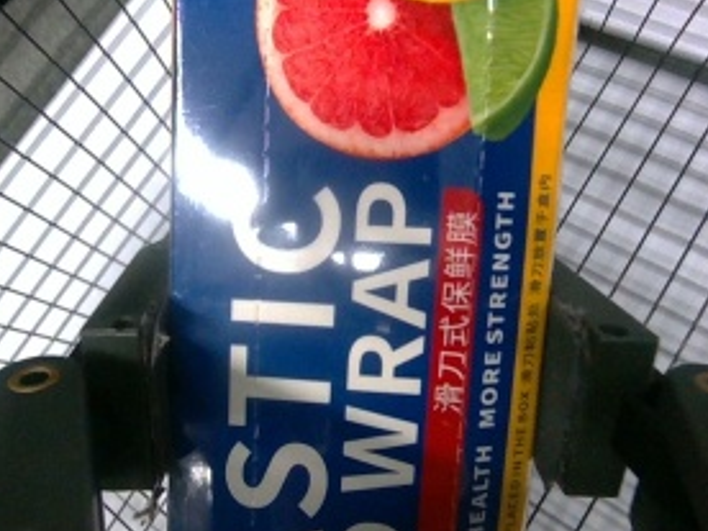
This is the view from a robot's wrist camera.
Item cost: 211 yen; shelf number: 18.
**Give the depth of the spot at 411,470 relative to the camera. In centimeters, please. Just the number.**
7.2

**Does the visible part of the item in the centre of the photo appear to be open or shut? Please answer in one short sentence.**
The visible part of the item appears to be shut.

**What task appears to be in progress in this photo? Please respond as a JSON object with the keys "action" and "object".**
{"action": "gripping", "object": "box of plastic wrap"}

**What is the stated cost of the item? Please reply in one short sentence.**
The stated cost of the item is 211 yen.

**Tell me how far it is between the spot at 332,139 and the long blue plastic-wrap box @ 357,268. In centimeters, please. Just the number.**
1.5

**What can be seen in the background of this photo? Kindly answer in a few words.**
Dark wire mesh and a pale ridged surface

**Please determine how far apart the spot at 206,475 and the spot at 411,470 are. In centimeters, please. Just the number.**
2.6

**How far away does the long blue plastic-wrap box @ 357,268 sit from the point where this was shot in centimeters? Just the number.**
6.7

